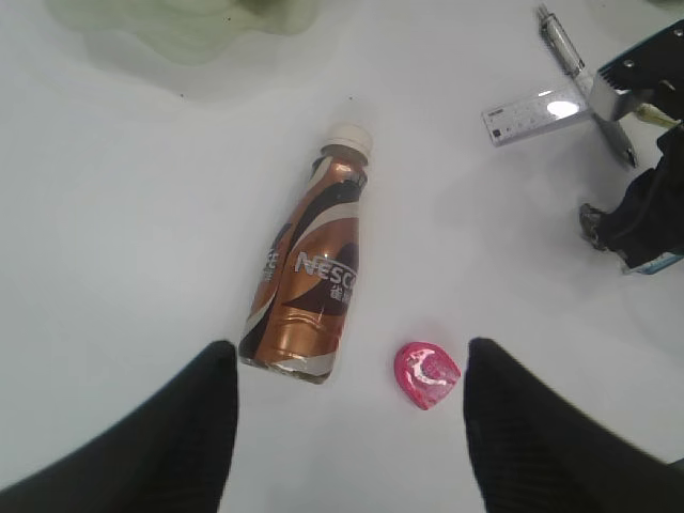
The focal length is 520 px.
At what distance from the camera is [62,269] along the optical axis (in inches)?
13.08

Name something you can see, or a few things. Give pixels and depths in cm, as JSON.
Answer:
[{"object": "silver pen", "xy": [562, 44], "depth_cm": 41.3}, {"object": "pink pencil sharpener", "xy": [428, 375], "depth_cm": 34.6}, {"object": "ruler", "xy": [534, 110], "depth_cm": 40.6}]

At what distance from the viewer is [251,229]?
0.357m

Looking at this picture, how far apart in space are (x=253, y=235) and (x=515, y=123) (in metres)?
0.216

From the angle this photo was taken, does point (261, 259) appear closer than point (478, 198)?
Yes

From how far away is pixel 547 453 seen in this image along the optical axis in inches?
3.01

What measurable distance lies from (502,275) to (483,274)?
0.015m

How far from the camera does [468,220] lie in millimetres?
385

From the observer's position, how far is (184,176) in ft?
1.166

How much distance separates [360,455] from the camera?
34.4 centimetres

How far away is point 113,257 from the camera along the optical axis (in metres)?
0.339

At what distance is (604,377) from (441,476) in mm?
139

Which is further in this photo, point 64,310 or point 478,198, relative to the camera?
point 478,198

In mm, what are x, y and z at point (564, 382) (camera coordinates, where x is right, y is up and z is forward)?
(158, -102, 377)

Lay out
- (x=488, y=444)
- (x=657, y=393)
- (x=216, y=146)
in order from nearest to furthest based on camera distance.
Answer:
(x=488, y=444) < (x=216, y=146) < (x=657, y=393)

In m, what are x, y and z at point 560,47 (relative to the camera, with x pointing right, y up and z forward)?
(0.170, 0.149, 0.414)

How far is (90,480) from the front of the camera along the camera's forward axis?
0.222 feet

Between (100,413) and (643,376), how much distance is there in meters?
0.373
